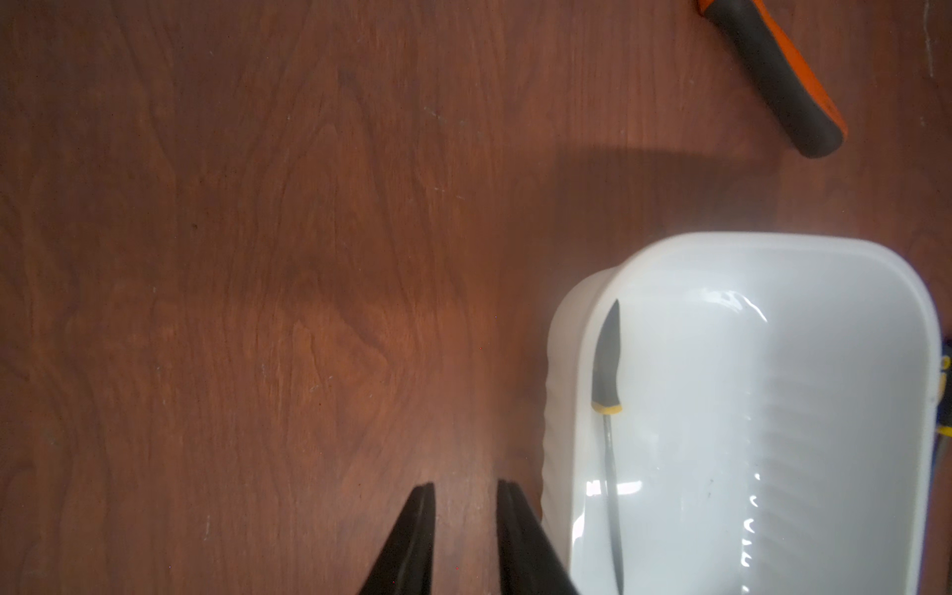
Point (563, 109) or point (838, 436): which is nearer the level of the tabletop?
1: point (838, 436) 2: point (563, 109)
2
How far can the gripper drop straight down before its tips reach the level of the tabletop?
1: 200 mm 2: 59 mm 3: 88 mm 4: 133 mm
3
